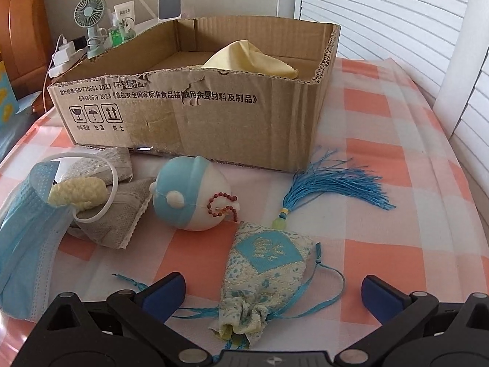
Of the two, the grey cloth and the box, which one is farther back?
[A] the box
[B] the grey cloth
[A]
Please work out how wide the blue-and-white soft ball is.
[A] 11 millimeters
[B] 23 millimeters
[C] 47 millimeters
[C]
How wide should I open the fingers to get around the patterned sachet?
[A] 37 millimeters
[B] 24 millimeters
[A]
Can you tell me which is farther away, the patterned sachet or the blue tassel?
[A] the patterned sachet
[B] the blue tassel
[B]
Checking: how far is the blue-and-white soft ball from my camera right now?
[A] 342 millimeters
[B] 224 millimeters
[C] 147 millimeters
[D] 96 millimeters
[C]
